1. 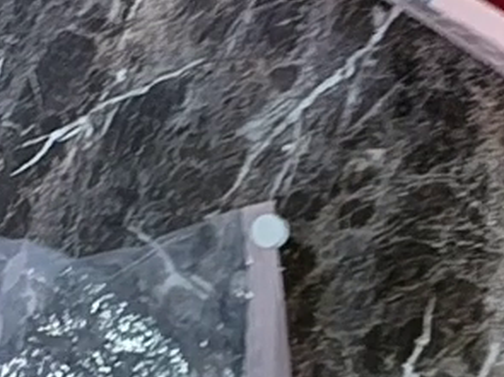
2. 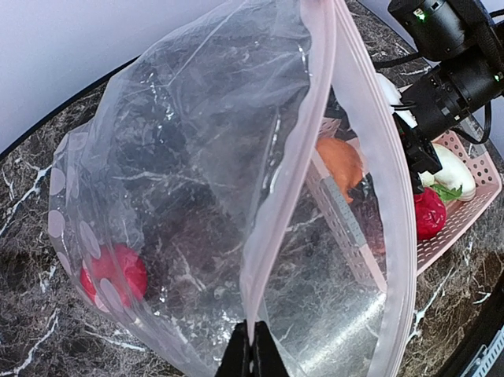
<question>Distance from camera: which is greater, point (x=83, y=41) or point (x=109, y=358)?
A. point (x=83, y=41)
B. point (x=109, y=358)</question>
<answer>A.</answer>
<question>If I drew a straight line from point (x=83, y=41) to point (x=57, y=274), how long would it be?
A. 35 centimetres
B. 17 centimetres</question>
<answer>A.</answer>
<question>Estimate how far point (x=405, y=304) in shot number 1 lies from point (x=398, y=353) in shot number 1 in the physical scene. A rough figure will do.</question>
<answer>2 centimetres</answer>
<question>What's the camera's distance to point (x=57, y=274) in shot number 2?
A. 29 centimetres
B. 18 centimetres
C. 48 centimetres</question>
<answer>A.</answer>
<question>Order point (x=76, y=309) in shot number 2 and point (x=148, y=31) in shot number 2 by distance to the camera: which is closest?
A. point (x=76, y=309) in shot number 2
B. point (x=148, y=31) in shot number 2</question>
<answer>A.</answer>
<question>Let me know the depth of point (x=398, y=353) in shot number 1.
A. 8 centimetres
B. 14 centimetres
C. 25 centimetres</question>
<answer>C.</answer>
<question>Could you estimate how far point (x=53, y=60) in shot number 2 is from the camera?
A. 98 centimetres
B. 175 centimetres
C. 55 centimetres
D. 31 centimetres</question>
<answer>D.</answer>
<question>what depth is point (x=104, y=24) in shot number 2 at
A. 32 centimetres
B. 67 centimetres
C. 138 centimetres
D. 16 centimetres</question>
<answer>A.</answer>
